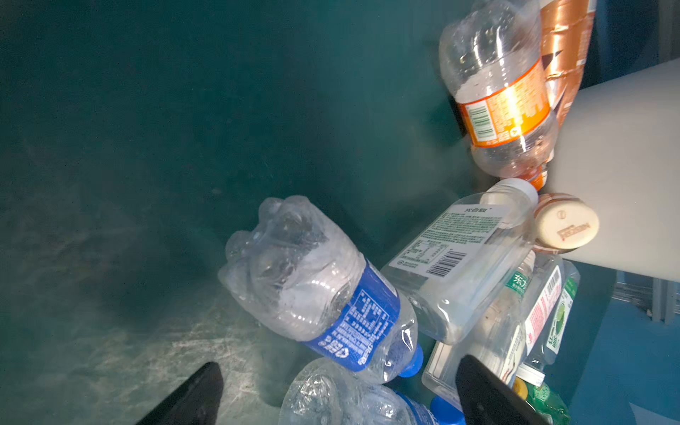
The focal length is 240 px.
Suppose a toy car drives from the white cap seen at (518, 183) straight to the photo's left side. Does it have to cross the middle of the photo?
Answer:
yes
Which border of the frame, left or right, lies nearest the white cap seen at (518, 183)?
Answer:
right
